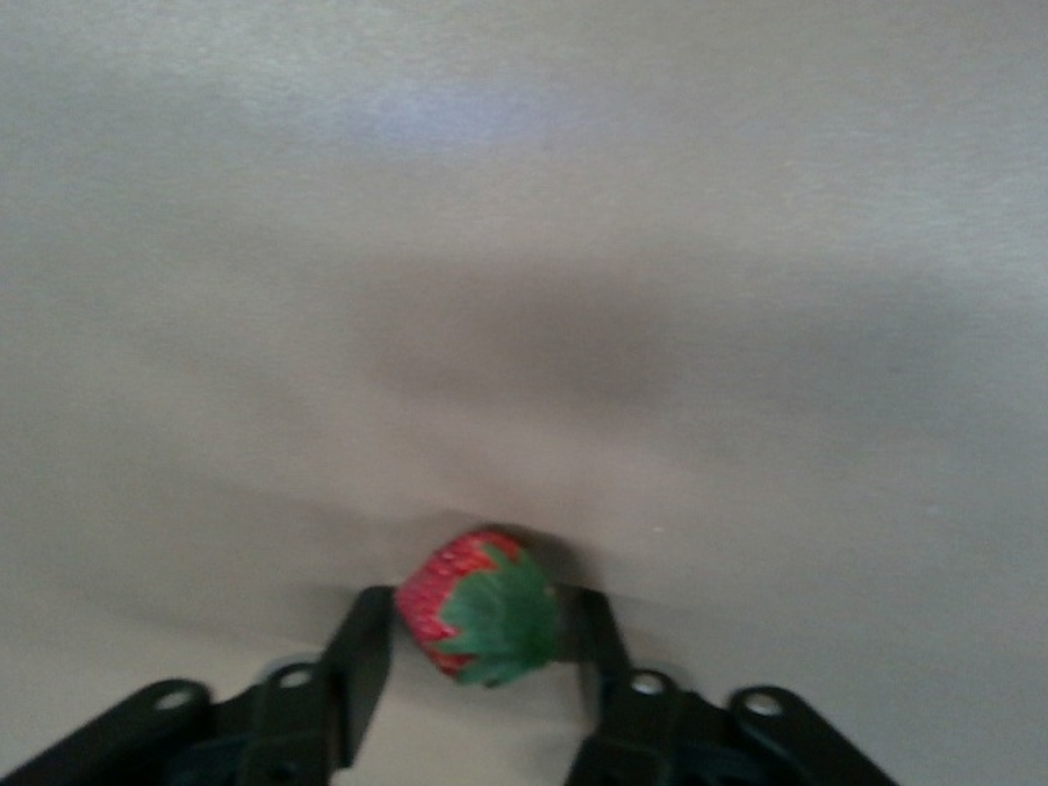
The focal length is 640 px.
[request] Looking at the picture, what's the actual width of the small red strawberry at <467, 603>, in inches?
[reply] 1 inch
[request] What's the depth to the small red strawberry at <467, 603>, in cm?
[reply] 13 centimeters
